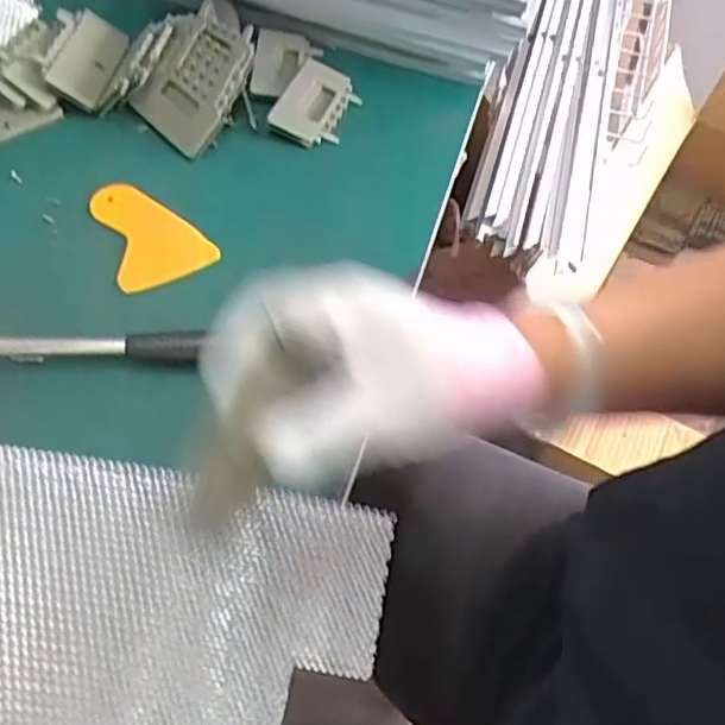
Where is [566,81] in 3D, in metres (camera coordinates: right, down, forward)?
(0.273, -0.377, 0.991)

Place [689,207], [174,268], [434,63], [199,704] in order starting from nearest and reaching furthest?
[199,704] → [174,268] → [434,63] → [689,207]

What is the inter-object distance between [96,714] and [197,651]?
5.5cm

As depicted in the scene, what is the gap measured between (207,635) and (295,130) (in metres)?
0.380

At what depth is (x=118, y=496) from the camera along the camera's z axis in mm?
419

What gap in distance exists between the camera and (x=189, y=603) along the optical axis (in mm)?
396

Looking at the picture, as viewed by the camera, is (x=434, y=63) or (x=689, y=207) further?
(x=689, y=207)

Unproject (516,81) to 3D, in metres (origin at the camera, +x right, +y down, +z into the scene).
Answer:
(0.184, -0.337, 0.887)

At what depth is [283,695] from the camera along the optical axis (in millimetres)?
375

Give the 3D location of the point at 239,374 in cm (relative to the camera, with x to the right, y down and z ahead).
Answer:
(-4.9, 0.5, 29.6)

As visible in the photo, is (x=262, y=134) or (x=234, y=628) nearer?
(x=234, y=628)

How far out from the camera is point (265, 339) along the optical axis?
12.11 inches

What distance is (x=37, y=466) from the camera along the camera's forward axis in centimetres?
42.4

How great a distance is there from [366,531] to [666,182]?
38.21 inches

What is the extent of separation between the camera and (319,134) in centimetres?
59.4

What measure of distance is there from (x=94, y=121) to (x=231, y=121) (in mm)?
107

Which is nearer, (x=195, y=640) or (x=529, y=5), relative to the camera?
(x=195, y=640)

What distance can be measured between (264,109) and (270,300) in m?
0.332

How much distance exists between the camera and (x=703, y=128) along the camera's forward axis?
1139 millimetres

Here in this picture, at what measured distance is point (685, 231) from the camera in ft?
4.096

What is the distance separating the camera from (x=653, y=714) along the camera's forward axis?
0.820 feet

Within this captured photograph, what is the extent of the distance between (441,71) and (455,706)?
520 mm

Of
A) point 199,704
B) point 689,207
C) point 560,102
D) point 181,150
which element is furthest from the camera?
point 689,207
